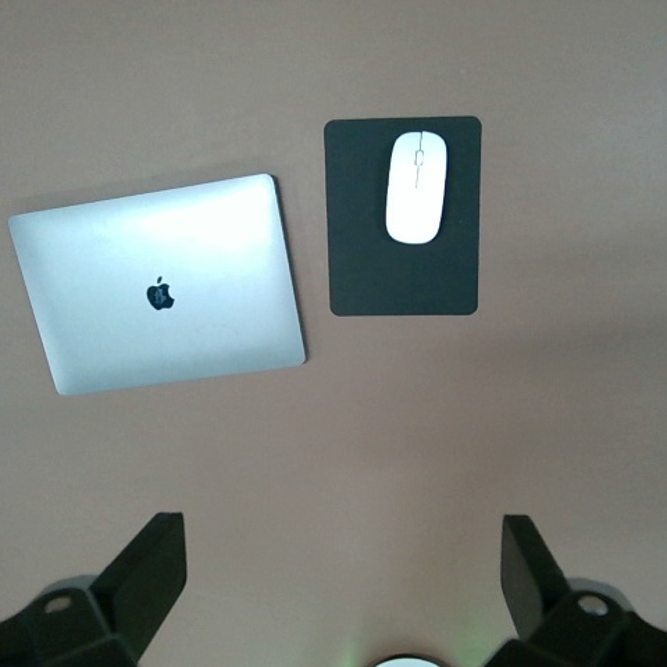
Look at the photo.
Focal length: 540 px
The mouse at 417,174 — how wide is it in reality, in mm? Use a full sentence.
The real width of the mouse at 417,174 is roughly 59 mm.
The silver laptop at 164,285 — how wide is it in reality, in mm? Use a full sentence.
The real width of the silver laptop at 164,285 is roughly 208 mm.
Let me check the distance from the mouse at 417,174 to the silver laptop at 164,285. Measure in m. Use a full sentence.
The estimated distance from the silver laptop at 164,285 to the mouse at 417,174 is 0.303 m.
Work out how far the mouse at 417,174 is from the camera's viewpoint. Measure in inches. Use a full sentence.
Along the camera's viewing axis, the mouse at 417,174 is 21.7 in out.
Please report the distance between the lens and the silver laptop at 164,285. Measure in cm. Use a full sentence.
The distance between the lens and the silver laptop at 164,285 is 60.0 cm.
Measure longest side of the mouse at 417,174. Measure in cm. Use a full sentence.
A ruler laid along the mouse at 417,174 would read about 11.5 cm.
